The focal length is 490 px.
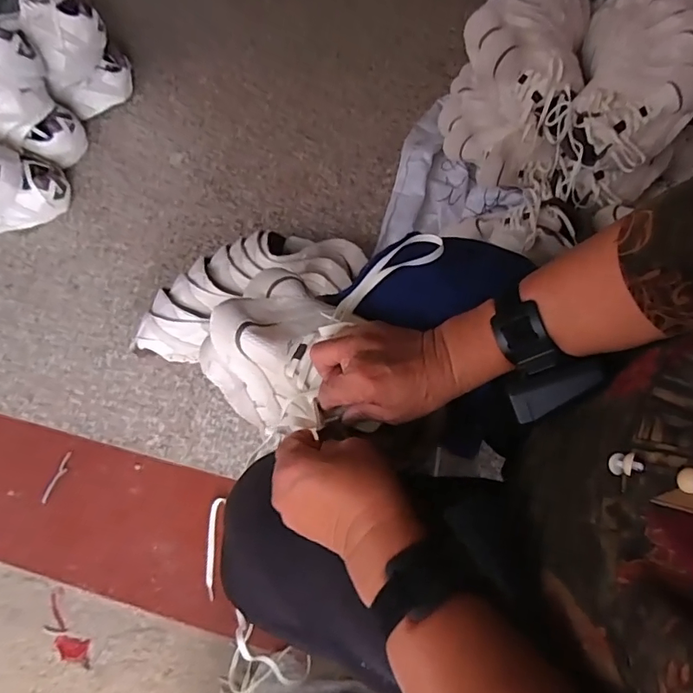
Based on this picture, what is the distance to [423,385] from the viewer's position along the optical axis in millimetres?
369

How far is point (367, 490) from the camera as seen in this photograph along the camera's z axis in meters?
0.330

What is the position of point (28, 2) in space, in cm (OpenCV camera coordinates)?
(-62.9, -69.9, 109.2)

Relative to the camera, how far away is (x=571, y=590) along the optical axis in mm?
277

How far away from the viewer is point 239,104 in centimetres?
121.6

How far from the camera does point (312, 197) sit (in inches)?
42.32

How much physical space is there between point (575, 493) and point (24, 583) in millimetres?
914

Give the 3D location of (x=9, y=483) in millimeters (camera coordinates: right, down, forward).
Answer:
(-553, 228, 936)

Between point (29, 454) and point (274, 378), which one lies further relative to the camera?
point (29, 454)

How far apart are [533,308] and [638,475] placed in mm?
154

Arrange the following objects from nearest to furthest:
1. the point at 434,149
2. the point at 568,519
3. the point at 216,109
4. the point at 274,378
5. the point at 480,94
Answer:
the point at 568,519
the point at 274,378
the point at 480,94
the point at 434,149
the point at 216,109

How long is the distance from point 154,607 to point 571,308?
2.583ft

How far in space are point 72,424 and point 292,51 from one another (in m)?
0.969

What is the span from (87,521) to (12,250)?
0.603 metres

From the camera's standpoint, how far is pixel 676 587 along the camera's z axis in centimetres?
18.1

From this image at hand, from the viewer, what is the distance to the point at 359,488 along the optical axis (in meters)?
0.332

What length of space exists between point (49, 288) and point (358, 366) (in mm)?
938

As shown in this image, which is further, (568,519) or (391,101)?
(391,101)

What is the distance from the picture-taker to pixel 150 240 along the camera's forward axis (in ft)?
3.585

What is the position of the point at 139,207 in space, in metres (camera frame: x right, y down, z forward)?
(-0.427, -0.299, 1.128)

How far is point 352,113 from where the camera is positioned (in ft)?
3.739

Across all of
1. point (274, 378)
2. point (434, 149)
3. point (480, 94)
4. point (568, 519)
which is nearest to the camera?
point (568, 519)

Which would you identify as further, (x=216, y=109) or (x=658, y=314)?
(x=216, y=109)
